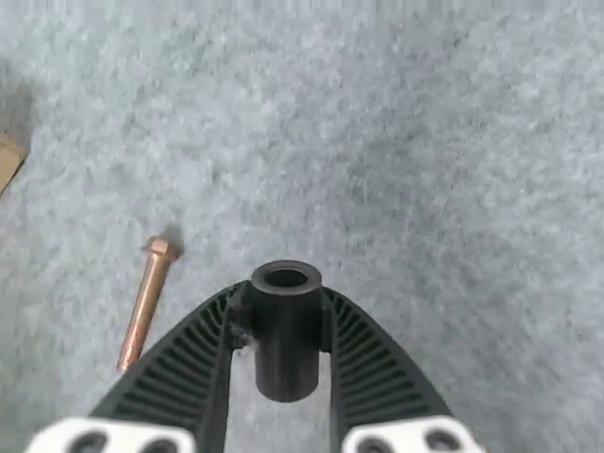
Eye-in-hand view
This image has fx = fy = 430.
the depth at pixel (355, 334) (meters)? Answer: 0.107
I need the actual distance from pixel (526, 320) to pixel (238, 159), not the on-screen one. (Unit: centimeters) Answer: 16.3
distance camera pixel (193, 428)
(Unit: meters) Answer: 0.078
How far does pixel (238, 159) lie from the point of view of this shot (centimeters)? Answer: 24.0
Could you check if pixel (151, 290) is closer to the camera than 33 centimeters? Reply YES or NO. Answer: YES
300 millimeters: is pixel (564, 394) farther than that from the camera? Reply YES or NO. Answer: NO
